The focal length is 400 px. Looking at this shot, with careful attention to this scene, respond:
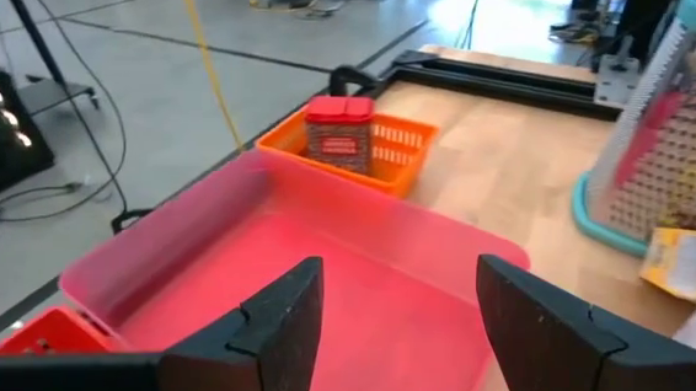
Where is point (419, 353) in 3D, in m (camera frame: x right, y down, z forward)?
(0.050, 0.109, 0.271)

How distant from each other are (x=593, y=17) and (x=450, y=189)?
3.976 m

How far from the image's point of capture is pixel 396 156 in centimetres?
43.4

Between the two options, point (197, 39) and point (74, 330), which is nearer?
point (74, 330)

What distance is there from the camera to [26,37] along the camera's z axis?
3219 mm

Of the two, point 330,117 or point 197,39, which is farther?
point 197,39

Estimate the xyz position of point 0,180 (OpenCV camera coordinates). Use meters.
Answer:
(-1.576, -0.070, 1.843)

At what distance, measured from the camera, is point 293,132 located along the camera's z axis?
0.420 meters

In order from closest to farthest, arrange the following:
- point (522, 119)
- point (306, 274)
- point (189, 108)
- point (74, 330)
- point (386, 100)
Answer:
1. point (306, 274)
2. point (74, 330)
3. point (522, 119)
4. point (386, 100)
5. point (189, 108)

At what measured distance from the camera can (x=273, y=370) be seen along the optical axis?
6.5 cm

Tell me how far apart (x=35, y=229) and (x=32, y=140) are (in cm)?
56.2

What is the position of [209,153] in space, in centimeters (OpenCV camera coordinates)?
(-69.4, -21.3, 202.6)

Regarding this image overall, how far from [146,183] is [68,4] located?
3723 millimetres

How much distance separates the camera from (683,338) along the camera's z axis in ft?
0.692

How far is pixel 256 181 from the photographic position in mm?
375

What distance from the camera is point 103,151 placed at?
2076 mm

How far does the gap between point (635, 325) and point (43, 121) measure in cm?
297.0

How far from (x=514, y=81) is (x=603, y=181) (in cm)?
28.9

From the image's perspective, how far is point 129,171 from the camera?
6.321 ft

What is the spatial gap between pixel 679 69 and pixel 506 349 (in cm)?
28.8

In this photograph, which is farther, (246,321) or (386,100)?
(386,100)

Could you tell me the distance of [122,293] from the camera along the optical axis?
294 mm

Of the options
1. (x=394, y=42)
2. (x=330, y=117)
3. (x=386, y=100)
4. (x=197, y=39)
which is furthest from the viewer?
(x=197, y=39)
